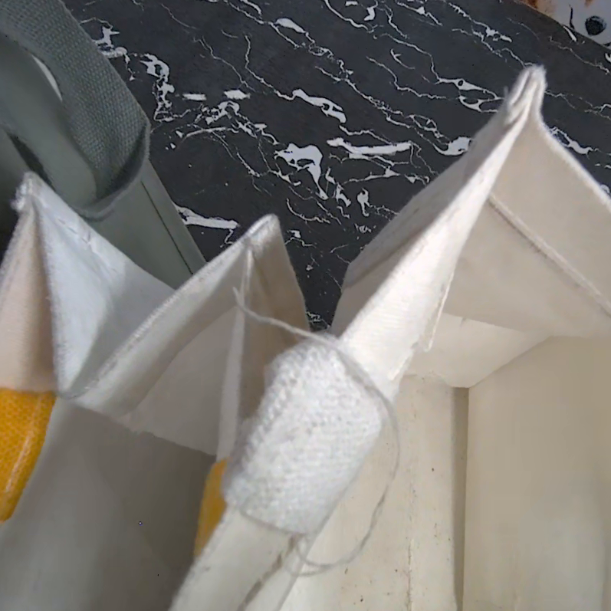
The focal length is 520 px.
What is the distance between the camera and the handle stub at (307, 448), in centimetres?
Estimated at 10.8 centimetres.

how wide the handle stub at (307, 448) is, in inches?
Something like 1.0 inches.

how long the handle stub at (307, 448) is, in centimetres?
close to 3.7 centimetres

